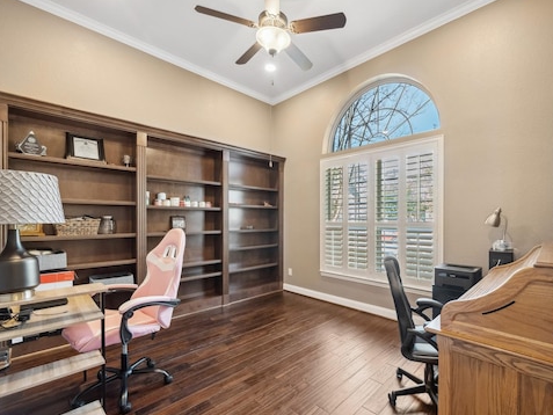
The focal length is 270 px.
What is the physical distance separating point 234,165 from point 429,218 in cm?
303

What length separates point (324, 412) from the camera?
173 cm

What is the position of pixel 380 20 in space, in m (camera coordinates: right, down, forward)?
(1.22, -2.14, 3.02)

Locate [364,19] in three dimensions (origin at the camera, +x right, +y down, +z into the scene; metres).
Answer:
(1.03, -2.14, 3.02)

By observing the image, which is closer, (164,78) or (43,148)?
(43,148)

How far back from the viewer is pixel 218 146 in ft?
13.3

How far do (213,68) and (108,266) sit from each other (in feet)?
9.96

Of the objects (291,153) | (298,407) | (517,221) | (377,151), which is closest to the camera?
(298,407)

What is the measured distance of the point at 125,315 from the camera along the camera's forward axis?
6.37ft

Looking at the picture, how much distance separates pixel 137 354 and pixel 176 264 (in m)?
1.11

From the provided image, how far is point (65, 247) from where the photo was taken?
3.19 meters

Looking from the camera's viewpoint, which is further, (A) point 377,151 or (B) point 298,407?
(A) point 377,151

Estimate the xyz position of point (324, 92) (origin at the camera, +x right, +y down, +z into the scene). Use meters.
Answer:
(0.79, -1.81, 4.24)

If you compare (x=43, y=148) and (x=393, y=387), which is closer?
(x=393, y=387)

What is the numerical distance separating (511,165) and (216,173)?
372cm

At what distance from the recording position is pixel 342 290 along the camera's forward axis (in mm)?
3869

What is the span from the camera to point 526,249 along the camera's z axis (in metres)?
2.25

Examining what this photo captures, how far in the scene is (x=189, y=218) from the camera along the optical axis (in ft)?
13.4

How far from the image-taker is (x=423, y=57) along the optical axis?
3.10 m

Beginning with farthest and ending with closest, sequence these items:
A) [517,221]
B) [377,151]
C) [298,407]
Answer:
[377,151]
[517,221]
[298,407]

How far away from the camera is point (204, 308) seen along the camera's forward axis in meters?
3.88

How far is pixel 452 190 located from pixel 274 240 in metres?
3.05

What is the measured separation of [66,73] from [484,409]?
449 centimetres
